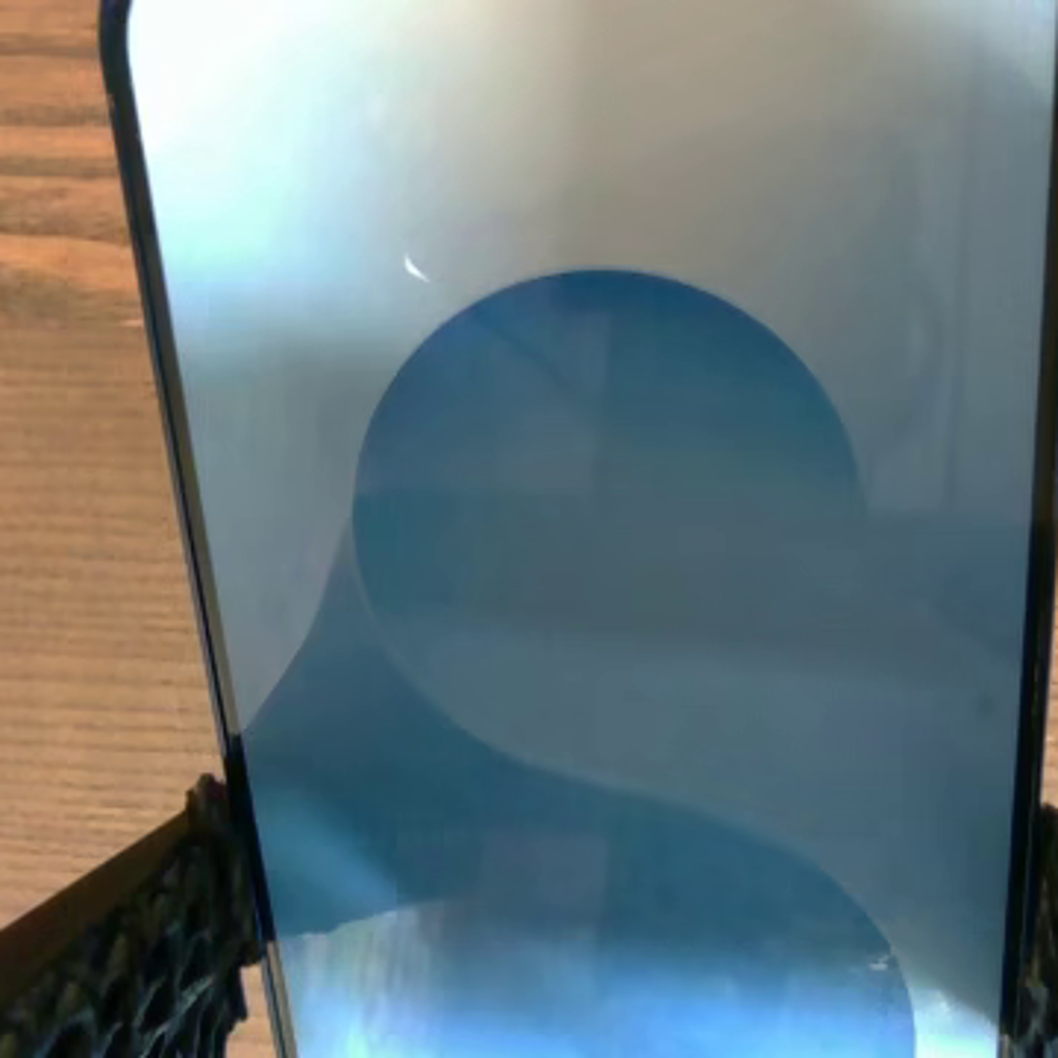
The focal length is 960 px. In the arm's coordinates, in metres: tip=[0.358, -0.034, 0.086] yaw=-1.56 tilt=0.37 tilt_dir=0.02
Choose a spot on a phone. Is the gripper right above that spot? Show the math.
Phone: at (609, 263)
Spot straight below the gripper: (629, 867)
Gap right in the picture ≈ -0.001 m
Gap up in the picture ≈ 0.057 m
Picture right, in the arm's axes = (cos(yaw), sin(yaw)) = (cos(-1.56), sin(-1.56)) = (0.011, -1.000)
Picture up, in the arm's axes = (-sin(yaw), cos(yaw)) = (1.000, 0.011)
Move = gap right × picture right + gap up × picture up = -0.001 × (0.011, -1.000) + 0.057 × (1.000, 0.011) = (0.057, 0.002) m
New position = tip + move = (0.358, -0.034) + (0.057, 0.002) = (0.415, -0.032) m
Distance to move = √(0.057² + 0.002²) = 0.057 m
Lined up (within 0.02 m)? 0.057 ≥ 0.02, so no
